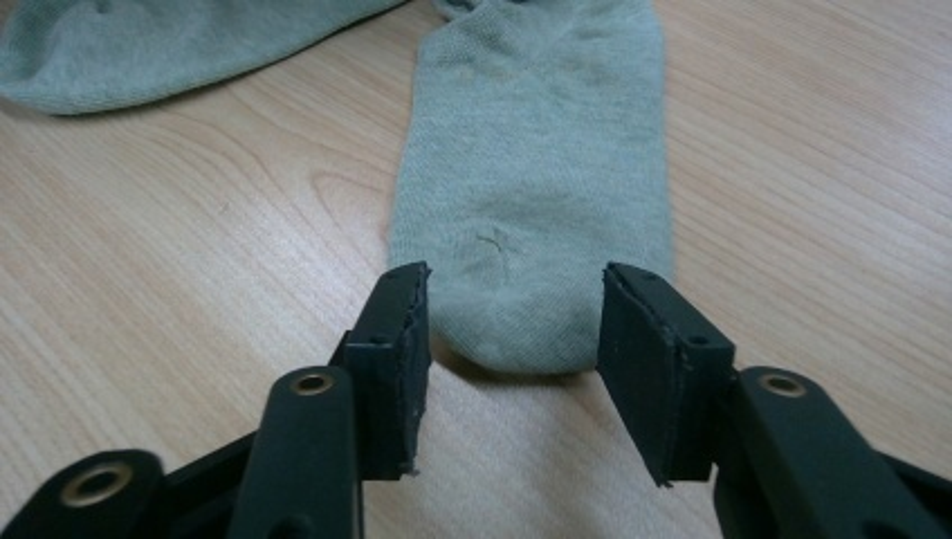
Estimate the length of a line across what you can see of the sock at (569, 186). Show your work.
True size: about 8.1 cm
Edge pixels: (398, 186), (665, 186)
Size in the image = 665 - 398 = 267 px
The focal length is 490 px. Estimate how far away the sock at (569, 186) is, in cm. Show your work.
Depth = focal length * true size / size in the image = 490 * 8.1 / 267 = 14.9 cm
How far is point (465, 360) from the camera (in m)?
0.12
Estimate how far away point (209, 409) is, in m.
0.11
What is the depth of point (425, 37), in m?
0.18
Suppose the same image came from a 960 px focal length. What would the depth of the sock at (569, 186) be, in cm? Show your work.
Depth = focal length * true size / size in the image = 960 * 8.1 / 267 = 29.1 cm
